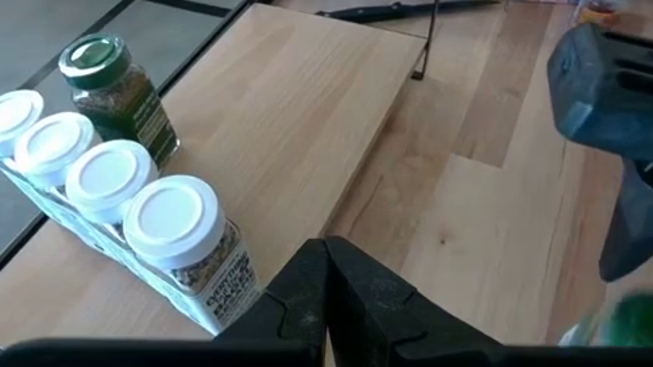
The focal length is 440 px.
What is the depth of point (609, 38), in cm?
14.4
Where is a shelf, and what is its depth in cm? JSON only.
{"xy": [304, 112], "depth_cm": 37.6}
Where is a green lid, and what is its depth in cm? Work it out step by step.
Position in the image: (96, 62)
Endpoints: (65, 76), (126, 45)
Span in pixels = sqrt((126 - 65)^2 + (76 - 45)^2) = 68 px
True span ≈ 4.3 cm
Distance = focal length * true span / span in pixels = 440 * 4.3 / 68 = 27.8 cm
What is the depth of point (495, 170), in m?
0.370
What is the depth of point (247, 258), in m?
0.239
